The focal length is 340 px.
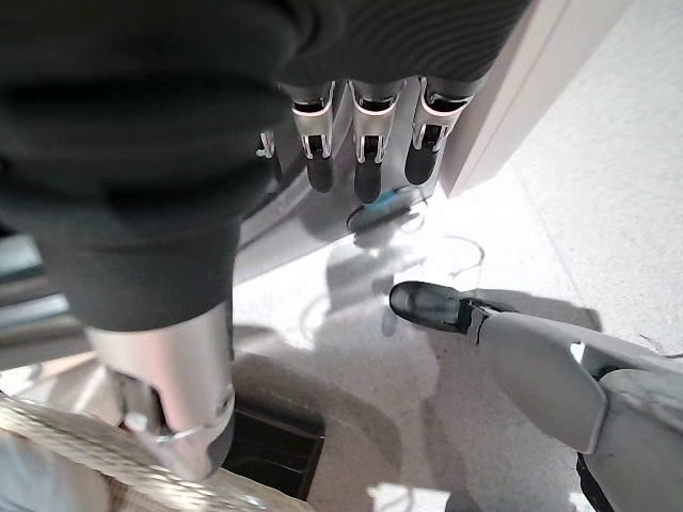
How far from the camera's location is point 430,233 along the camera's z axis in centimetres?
58.4

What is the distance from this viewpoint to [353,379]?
23.29 inches

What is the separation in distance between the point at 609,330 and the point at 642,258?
125mm

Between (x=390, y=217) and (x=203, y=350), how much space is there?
553mm

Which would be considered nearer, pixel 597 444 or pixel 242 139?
pixel 242 139

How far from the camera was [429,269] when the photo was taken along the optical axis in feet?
1.907

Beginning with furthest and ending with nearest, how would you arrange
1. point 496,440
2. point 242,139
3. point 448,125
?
point 496,440 → point 448,125 → point 242,139

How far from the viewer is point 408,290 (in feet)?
1.862

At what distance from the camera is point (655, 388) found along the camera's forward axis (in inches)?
7.68

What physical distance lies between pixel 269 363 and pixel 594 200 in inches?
24.29

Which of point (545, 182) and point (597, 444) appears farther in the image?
point (545, 182)

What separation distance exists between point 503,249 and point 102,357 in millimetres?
603

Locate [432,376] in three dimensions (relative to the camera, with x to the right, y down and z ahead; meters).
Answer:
(0.180, 0.175, 0.568)

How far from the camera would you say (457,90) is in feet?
0.361

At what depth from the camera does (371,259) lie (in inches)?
23.63

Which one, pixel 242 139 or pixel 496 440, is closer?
pixel 242 139

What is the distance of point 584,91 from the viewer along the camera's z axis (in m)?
0.557

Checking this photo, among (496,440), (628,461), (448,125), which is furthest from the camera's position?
(496,440)

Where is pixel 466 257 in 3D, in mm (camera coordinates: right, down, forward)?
(239, -25, 572)

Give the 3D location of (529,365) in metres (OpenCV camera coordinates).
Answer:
(0.170, 0.077, 0.281)

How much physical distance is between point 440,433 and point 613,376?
0.401m

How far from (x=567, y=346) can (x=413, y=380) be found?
34.9 cm

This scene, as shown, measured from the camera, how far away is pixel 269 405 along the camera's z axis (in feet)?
2.028
